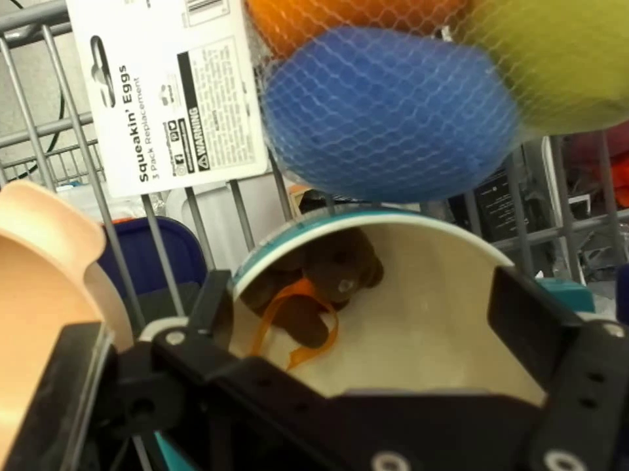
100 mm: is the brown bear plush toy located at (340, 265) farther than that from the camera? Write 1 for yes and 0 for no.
1
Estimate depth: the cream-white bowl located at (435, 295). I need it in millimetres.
It's about 213 mm away.
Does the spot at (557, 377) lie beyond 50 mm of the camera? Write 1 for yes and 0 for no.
1
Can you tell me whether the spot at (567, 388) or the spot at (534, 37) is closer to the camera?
The spot at (567, 388) is the nearer one.
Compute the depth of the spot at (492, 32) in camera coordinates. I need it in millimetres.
Somewhere near 167 mm.
